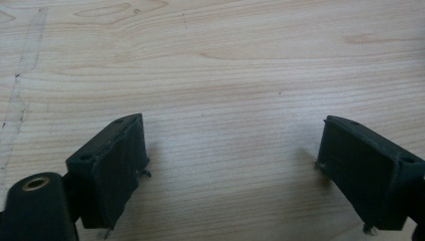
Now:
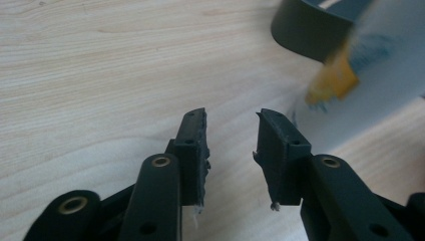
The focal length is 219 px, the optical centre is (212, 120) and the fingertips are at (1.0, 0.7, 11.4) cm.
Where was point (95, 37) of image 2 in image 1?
[196, 64]
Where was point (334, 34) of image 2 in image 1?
out of view
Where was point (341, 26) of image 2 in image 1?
out of view
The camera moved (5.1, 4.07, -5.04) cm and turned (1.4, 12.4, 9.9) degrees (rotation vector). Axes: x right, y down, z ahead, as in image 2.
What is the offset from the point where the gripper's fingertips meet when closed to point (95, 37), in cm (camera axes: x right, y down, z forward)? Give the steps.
Match in image 1: (196, 64)
Lens distortion: small
With the camera's turn undone = (196, 64) rotated by (-1.4, -12.4, -9.9) degrees = (138, 75)
Parallax in x = 138 - 95 = 43 px
Pixels from centre = 138 - 212 = -74 px
Depth = (focal length · move right - pixels from centre · move ahead) / parallax = (219 · 5.1 - (-74) · (-5.04)) / 43 = (1116.9 - 372.96) / 43 = 743.94 / 43 = 17.3 cm
Right of the camera = (x - centre x) · depth / focal length = (95 - 212) · 17.3 / 219 = -9.2 cm
Down from the camera = (y - centre y) · depth / focal length = (37 - 120) · 17.3 / 219 = -6.6 cm
Offset = (right, down, depth) - fingertips = (-9.2, -6.6, 17.3) - (1.0, 0.7, 11.4) = (-10.2, -7.3, 5.9) cm
Between the fingers? no
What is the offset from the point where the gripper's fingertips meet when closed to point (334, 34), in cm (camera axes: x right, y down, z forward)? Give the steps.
Match in image 1: out of view, so can't triangulate
Depth ≈ 16.7 cm
Right of the camera = (x - centre x) · depth / focal length = (334 - 212) · 16.7 / 219 = 9.3 cm
Down from the camera = (y - centre y) · depth / focal length = (34 - 120) · 16.7 / 219 = -6.6 cm
Offset = (right, down, depth) - fingertips = (9.3, -6.6, 16.7) - (1.0, 0.7, 11.4) = (8.3, -7.3, 5.3) cm
Between the fingers? no
